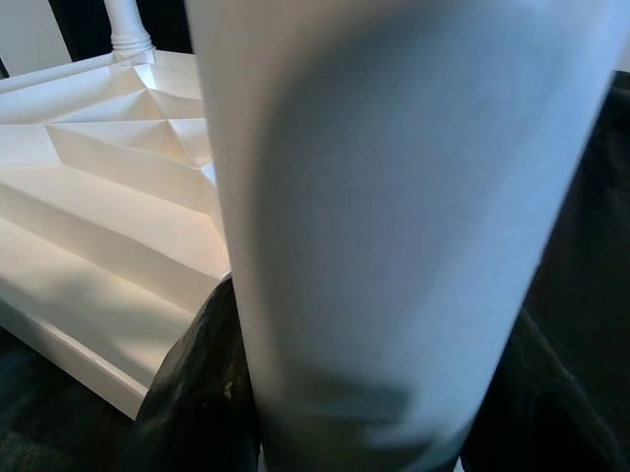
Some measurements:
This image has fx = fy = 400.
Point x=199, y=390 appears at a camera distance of 5.7 cm.
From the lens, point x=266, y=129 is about 4.9 cm away.
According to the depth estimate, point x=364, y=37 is 4.1 cm from the camera.
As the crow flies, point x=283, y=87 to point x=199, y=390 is 4.3 cm.
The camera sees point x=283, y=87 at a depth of 4.6 cm.
